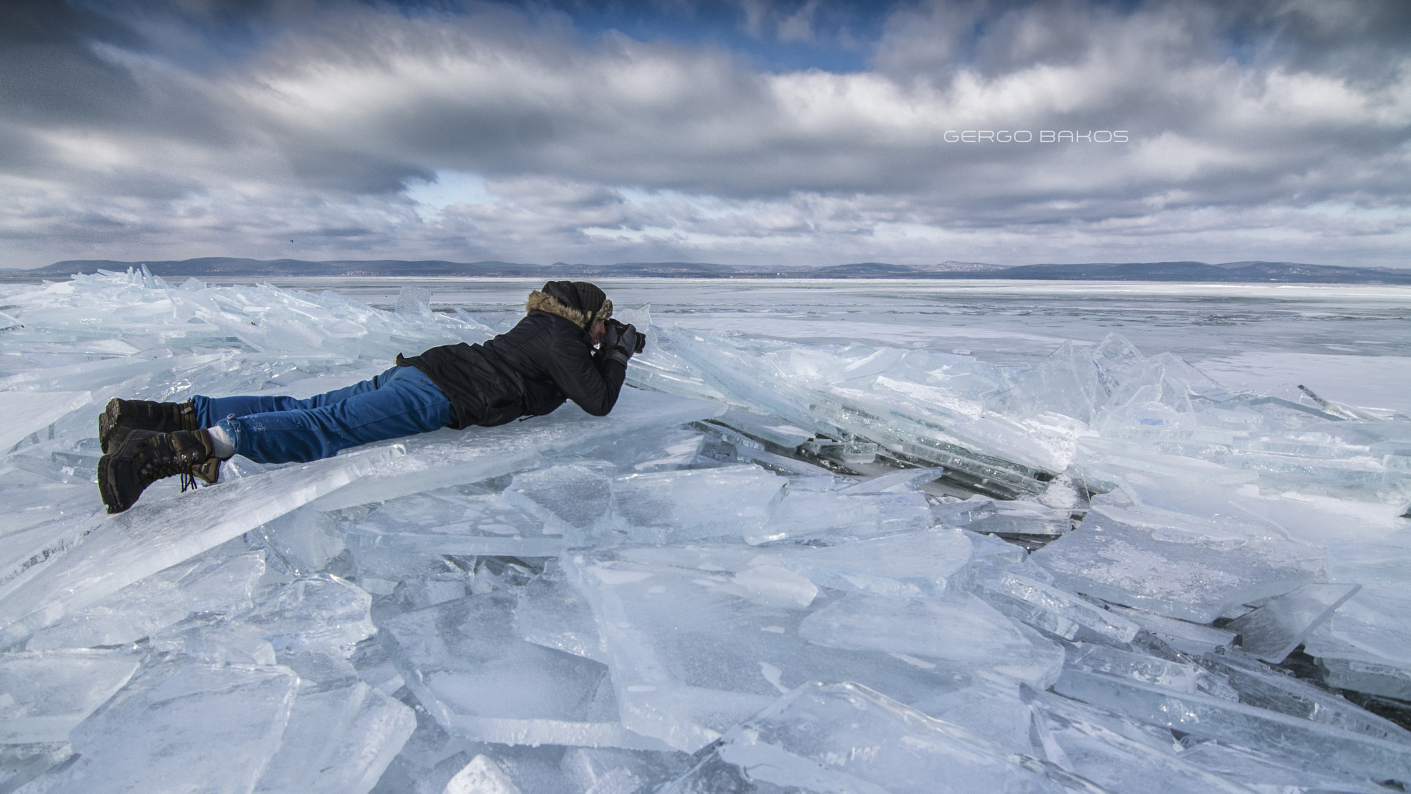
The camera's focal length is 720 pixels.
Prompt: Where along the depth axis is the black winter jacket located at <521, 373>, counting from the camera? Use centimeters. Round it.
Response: Roughly 227 centimeters from the viewpoint.

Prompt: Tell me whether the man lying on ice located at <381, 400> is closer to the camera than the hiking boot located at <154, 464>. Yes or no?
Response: No

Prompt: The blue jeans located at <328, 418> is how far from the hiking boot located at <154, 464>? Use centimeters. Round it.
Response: Roughly 41 centimeters in a straight line.

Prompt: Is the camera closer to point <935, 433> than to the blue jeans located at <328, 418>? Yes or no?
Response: No

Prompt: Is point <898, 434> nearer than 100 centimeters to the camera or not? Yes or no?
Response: No

